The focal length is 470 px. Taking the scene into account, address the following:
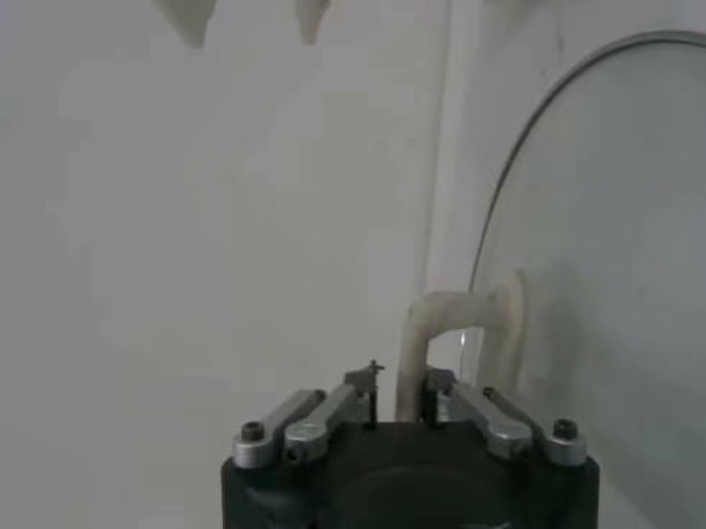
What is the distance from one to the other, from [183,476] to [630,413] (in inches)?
20.24

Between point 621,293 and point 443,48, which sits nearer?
point 621,293

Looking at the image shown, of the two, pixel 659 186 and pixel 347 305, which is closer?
pixel 659 186

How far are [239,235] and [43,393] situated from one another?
0.868 feet

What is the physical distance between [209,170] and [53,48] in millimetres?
178

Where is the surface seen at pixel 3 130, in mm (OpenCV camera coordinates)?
(-337, -130, 466)

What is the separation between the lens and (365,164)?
0.52 meters

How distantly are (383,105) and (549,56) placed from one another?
0.29 metres

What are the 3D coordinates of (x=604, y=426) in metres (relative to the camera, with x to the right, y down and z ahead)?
(0.092, 0.059, 0.168)

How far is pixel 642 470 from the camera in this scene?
0.487 ft

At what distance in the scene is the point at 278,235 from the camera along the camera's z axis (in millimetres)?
513

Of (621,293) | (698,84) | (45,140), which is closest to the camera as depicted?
(698,84)

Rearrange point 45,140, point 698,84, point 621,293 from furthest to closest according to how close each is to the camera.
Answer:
point 45,140 > point 621,293 > point 698,84

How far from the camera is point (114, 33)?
18.17 inches

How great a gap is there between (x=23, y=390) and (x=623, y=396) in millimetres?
564

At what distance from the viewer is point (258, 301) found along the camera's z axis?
52.0 cm

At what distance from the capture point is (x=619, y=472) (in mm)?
159

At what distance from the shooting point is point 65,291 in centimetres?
49.4

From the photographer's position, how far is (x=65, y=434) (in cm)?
51.5

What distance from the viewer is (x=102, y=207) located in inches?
19.17

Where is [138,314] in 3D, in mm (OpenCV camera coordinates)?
(-225, 52, 504)
